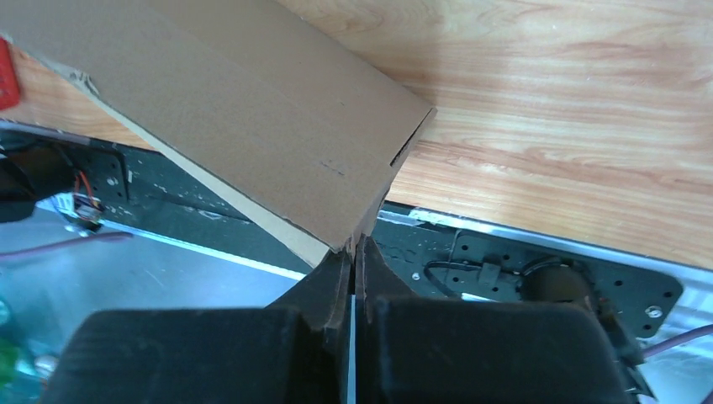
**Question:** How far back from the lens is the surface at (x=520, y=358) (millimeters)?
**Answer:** 31 mm.

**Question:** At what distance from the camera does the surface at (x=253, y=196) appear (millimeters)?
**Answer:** 138 mm.

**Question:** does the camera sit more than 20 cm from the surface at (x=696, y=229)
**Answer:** Yes.

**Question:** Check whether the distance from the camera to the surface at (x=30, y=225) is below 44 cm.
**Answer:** No.

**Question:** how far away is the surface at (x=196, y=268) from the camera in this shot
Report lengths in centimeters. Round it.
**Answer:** 50 cm.

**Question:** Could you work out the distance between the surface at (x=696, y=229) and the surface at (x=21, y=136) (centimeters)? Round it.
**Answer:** 76 cm.

